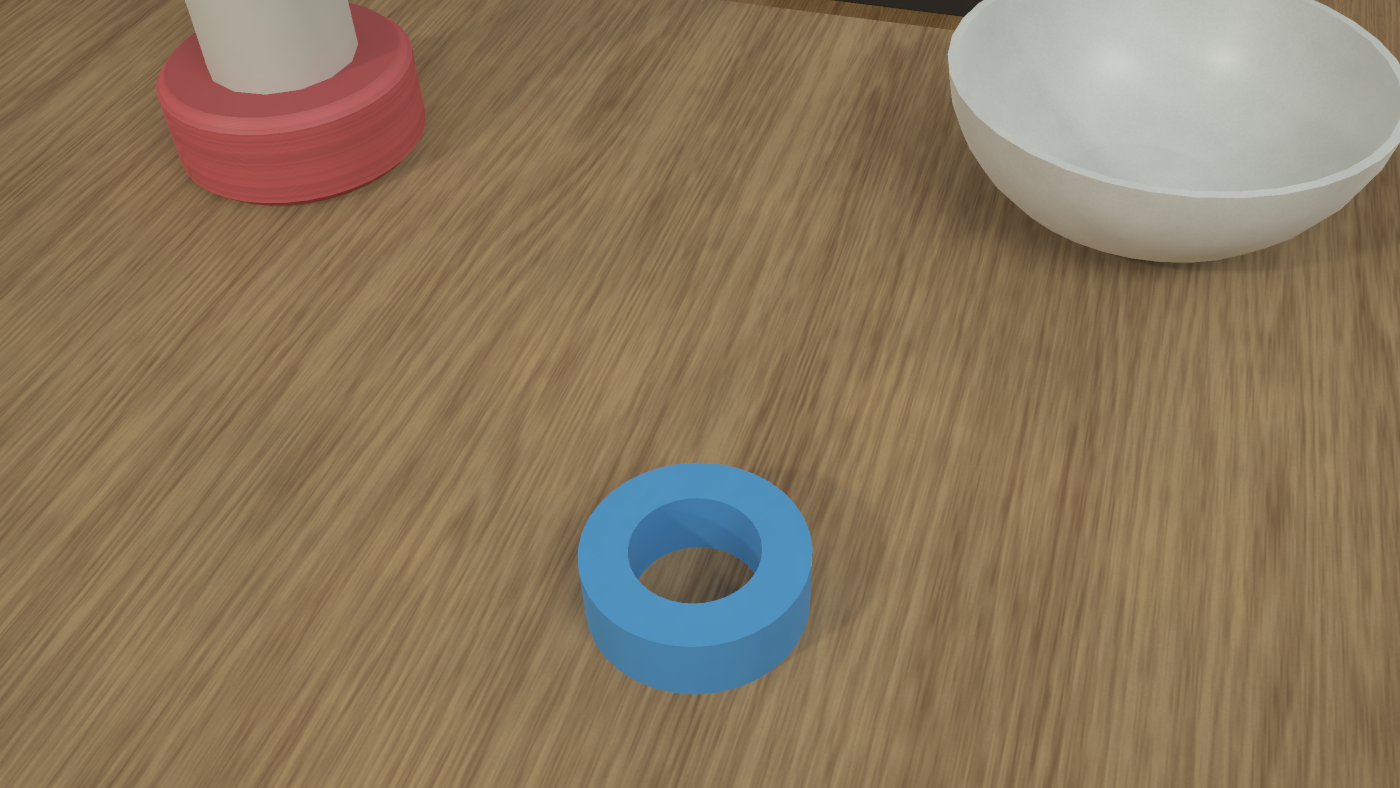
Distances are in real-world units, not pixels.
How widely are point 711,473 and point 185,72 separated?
25.0 cm

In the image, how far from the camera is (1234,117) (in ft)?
1.472

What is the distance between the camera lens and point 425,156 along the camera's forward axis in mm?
469

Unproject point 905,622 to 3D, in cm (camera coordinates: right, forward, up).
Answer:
(5.0, 31.8, -5.5)

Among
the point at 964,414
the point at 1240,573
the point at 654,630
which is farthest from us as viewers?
the point at 964,414

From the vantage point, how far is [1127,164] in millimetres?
445

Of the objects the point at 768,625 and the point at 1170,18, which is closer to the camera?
the point at 768,625

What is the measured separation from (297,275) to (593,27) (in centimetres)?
17.8

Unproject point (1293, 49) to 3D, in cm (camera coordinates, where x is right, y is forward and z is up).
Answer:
(19.7, 43.6, 11.4)

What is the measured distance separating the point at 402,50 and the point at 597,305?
126mm

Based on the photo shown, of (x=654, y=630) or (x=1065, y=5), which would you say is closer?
(x=654, y=630)

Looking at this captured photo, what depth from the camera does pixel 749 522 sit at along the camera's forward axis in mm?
319

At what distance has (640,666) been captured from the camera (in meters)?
0.303

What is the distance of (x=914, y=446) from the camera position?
0.360 metres

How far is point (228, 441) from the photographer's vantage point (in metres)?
0.370

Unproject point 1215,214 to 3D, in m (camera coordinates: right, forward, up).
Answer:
(0.141, 0.360, 0.049)

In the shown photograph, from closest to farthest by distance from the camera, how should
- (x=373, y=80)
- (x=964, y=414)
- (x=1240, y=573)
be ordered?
1. (x=1240, y=573)
2. (x=964, y=414)
3. (x=373, y=80)

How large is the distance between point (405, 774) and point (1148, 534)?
0.192 metres

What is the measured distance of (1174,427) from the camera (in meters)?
0.362

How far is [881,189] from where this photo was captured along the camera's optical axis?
1.463ft

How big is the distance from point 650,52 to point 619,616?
28.5cm

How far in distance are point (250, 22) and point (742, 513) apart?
23.4 centimetres

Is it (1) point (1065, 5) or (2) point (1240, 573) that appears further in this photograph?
(1) point (1065, 5)
